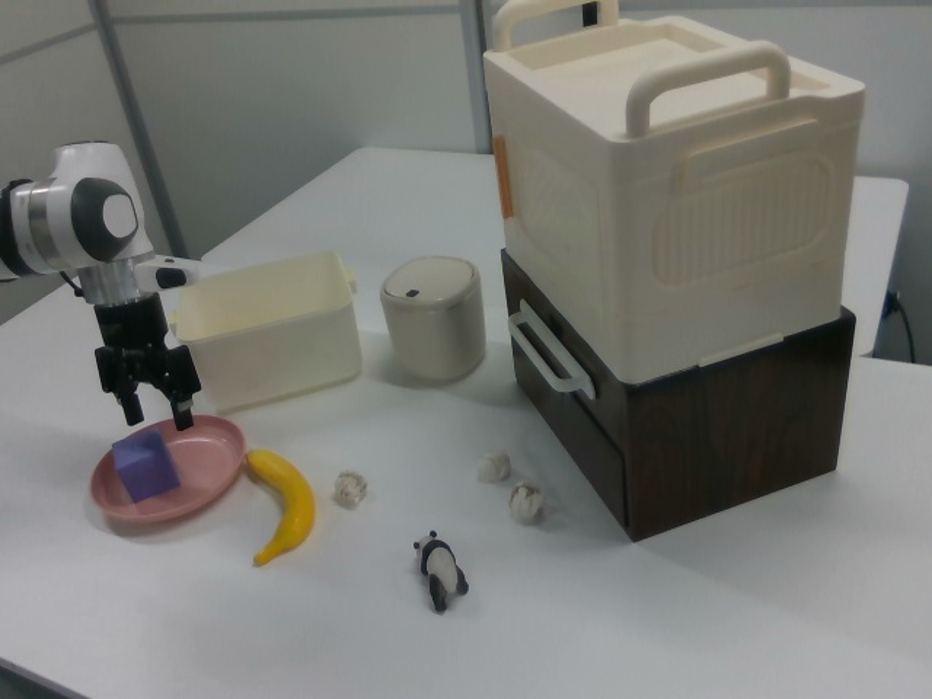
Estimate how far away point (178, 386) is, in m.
1.045
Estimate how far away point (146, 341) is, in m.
1.045
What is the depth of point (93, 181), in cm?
93.5
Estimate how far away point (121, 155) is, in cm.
101.3
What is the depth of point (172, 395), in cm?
105.6
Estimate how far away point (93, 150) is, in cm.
97.7
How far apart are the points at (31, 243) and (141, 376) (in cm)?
22.6
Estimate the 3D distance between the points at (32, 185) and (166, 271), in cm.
17.2
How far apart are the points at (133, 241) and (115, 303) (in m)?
0.077
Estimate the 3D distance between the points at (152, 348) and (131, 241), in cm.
12.9
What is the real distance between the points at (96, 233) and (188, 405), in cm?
24.8
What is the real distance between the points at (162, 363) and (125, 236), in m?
0.180
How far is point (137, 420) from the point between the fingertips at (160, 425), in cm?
4.4
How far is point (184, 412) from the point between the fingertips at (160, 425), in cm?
6.1
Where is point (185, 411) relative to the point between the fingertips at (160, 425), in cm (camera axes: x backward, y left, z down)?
3.8, -4.3, -2.1
